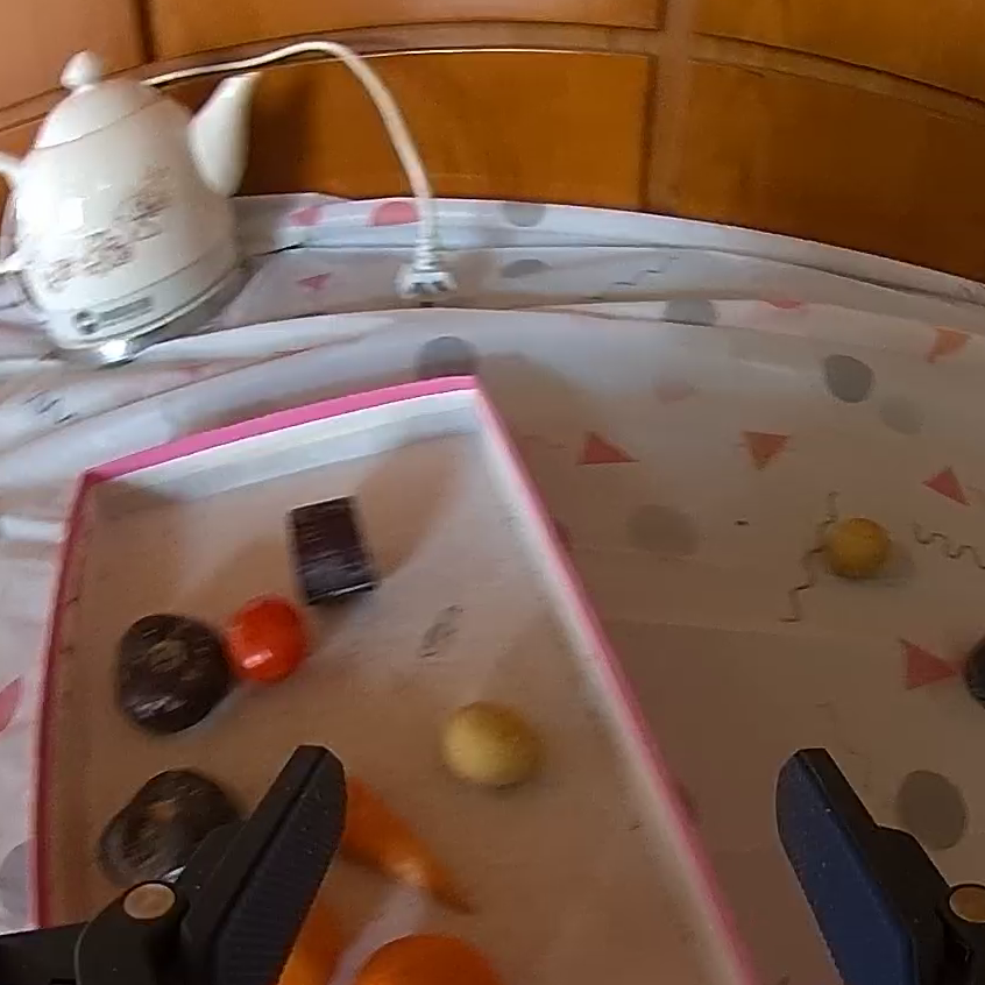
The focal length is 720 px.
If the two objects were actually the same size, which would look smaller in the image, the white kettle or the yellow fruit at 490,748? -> the white kettle
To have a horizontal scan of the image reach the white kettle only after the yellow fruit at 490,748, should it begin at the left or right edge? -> right
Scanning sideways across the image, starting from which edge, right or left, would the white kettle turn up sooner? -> left
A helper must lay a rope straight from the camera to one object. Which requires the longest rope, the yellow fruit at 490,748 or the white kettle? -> the white kettle
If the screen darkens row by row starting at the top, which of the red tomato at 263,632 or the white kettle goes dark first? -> the white kettle
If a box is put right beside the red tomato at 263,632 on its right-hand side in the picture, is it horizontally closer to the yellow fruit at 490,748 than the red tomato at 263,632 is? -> yes
